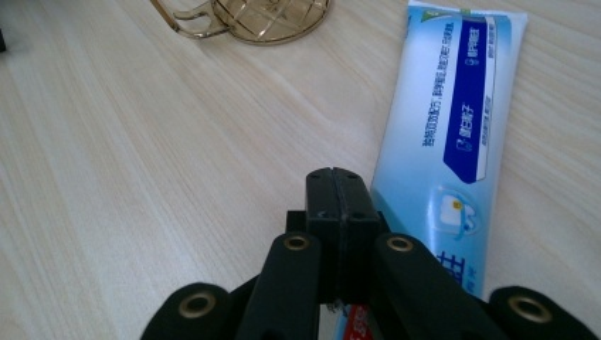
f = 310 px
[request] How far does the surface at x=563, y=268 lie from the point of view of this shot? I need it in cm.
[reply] Maybe 10.8 centimeters.
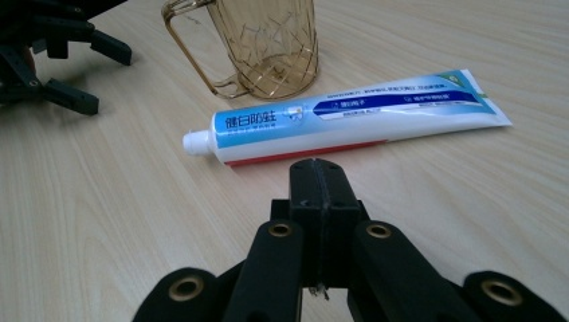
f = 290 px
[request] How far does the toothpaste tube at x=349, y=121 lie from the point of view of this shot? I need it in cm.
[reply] Maybe 18.3 centimeters.
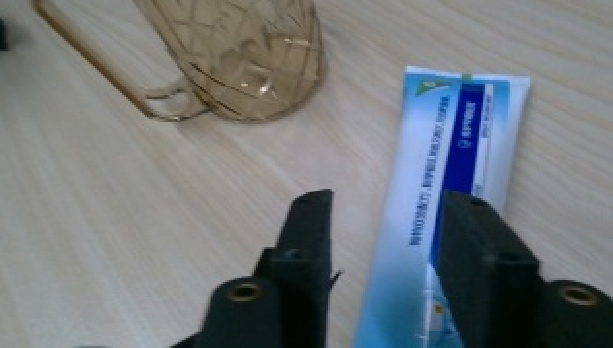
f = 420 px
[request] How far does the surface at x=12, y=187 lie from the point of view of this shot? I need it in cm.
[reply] Maybe 23.2 centimeters.
